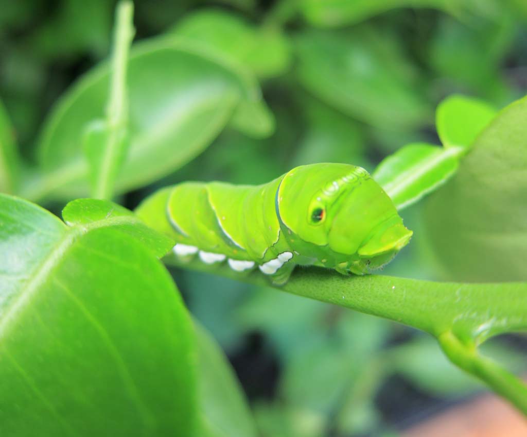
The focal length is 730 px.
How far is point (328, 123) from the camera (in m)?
0.187
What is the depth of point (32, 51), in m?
0.190
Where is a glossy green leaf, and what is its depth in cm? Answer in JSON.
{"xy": [155, 116], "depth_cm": 14.1}
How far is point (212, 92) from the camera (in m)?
0.140
